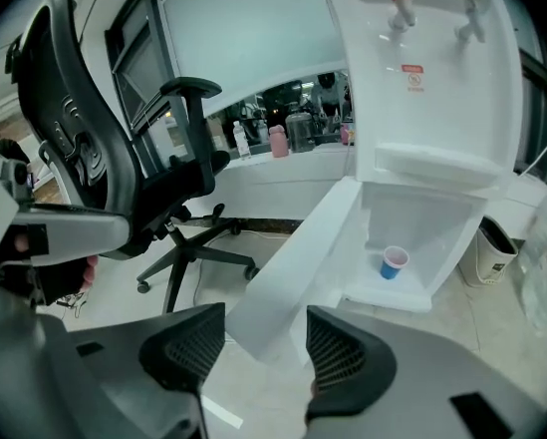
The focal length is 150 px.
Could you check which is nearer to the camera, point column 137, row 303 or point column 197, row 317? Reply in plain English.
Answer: Point column 197, row 317 is closest.
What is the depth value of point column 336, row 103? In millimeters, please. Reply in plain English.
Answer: It's 693 millimeters away.
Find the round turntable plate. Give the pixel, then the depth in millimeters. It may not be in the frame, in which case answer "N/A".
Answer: N/A
